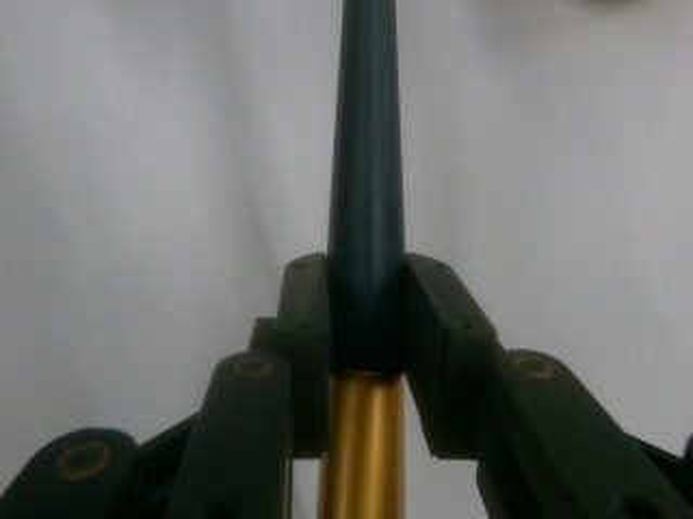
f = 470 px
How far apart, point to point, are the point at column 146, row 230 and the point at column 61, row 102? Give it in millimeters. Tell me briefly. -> Close to 53 millimetres.
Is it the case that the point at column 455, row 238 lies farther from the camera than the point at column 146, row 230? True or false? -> true
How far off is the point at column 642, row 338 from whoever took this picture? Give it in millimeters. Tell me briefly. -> Close to 206 millimetres.
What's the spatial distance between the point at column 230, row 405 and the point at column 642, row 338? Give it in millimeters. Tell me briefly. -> Approximately 206 millimetres.
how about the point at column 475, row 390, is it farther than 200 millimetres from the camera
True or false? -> false
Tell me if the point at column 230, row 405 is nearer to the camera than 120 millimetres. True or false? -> true
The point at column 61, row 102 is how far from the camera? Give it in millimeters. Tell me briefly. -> About 159 millimetres from the camera.
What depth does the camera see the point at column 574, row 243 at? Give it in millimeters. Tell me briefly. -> Roughly 201 millimetres.
